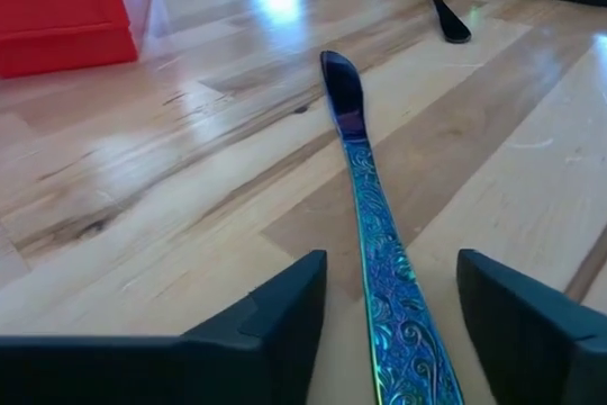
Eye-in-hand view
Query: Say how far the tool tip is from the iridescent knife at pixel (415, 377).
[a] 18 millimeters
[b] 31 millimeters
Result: b
